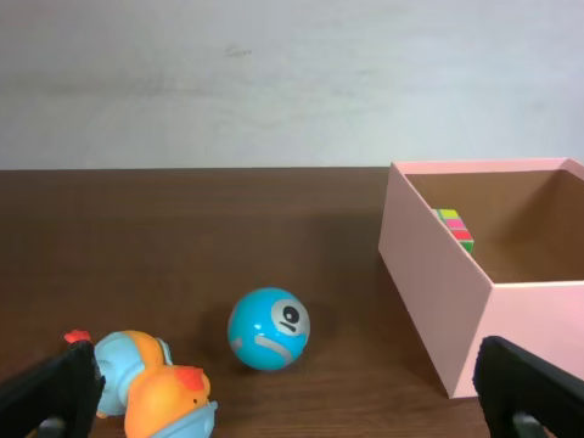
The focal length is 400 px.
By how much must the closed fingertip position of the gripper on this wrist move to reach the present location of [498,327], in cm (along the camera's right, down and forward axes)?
(12.7, 3.3, 14.4)

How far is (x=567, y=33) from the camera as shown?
1.786 feet

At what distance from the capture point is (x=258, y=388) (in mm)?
278

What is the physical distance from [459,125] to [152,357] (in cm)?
54.8

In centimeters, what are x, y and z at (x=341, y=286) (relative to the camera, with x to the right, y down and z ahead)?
(4.7, 6.4, 37.6)

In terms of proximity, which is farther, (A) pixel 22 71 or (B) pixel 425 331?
(A) pixel 22 71

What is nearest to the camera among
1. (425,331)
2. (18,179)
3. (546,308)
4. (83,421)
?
(83,421)

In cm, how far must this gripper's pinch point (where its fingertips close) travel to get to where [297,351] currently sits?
18.2

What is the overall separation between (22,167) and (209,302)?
446mm

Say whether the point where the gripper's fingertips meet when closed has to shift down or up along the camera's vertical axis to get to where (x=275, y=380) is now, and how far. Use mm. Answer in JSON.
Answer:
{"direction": "down", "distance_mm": 82}

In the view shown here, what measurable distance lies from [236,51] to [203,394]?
44.9 centimetres

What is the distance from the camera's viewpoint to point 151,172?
600 mm

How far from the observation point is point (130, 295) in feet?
1.185

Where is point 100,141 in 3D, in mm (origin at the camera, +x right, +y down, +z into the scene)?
(-286, -115, 586)

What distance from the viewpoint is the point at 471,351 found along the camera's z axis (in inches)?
9.79

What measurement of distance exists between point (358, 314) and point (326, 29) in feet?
1.254

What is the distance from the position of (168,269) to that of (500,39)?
531 mm

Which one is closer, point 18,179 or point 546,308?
point 546,308

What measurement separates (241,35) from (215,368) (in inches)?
16.69

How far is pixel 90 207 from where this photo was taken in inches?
19.79

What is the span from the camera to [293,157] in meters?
0.615

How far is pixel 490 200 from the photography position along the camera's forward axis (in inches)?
15.99

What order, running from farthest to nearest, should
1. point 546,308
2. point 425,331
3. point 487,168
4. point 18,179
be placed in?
point 18,179 → point 487,168 → point 425,331 → point 546,308

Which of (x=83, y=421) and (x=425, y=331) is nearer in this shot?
(x=83, y=421)

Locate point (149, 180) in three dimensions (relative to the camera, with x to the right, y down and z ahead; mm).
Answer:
(-208, -56, 574)

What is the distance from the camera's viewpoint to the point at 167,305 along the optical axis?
0.349 meters

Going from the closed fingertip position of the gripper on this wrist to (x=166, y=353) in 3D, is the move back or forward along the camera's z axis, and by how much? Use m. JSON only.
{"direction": "forward", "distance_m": 0.160}
